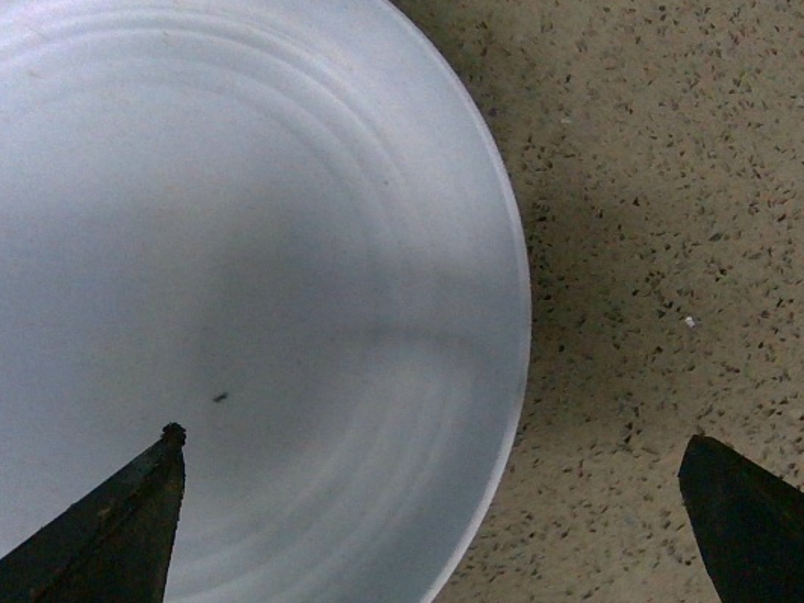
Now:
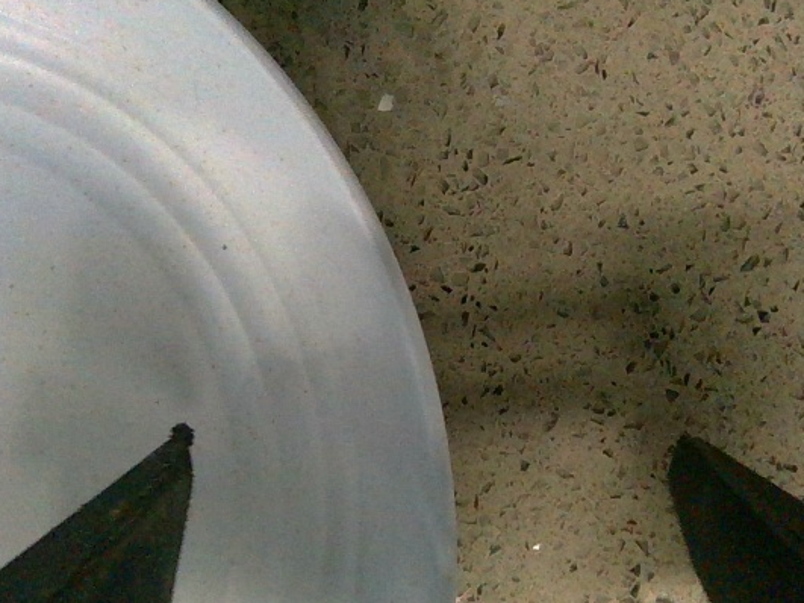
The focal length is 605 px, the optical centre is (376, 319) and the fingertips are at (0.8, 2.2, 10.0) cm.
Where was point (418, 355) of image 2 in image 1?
[522, 267]
